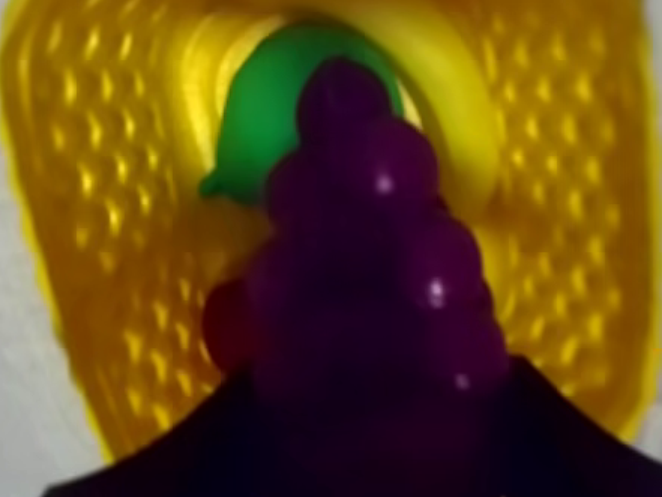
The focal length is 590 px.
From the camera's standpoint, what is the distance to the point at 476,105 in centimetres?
21.2

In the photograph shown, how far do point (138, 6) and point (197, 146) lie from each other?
0.068 meters

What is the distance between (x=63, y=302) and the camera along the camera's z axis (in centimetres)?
15.2

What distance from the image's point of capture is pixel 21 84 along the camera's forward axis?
0.140 m

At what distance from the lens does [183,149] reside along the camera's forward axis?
0.232 m

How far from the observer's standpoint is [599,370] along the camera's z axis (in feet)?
0.632

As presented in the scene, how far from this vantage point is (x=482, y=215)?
243 mm

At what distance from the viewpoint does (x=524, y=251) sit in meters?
0.237

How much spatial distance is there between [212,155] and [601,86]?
152 mm

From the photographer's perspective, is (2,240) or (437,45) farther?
(2,240)

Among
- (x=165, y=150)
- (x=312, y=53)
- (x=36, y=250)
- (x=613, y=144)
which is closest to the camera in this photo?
(x=36, y=250)

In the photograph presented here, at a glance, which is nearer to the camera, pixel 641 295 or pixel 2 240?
pixel 641 295

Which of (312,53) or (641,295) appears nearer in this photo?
(641,295)

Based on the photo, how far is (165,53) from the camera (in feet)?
0.700

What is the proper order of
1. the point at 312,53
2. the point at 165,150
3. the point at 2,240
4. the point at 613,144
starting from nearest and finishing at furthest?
the point at 613,144
the point at 312,53
the point at 165,150
the point at 2,240

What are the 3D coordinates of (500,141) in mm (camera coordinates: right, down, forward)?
(68, -43, 227)

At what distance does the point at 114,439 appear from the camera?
0.162m

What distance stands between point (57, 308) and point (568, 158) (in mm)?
173

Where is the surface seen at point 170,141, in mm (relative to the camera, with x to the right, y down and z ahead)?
(-65, -42, 224)

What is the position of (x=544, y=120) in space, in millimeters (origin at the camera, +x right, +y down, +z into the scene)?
(78, -47, 201)

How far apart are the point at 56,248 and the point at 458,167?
150mm

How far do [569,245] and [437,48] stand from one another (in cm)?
8.8

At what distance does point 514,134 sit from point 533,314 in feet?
0.249
